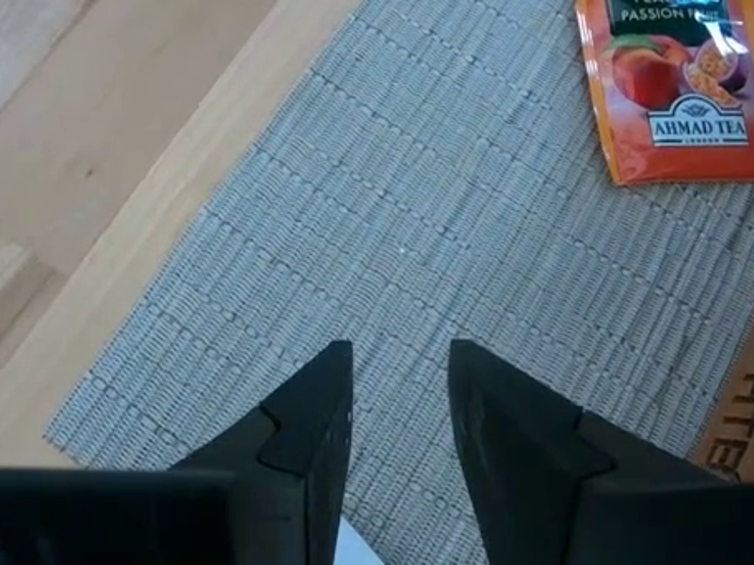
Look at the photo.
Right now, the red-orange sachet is 14.9 centimetres from the gripper tips.
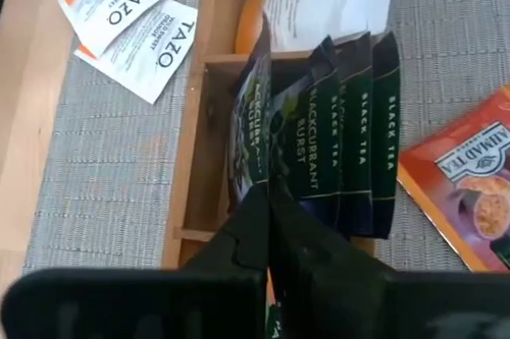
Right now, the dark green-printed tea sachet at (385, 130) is 4.4 centimetres from the gripper tips.
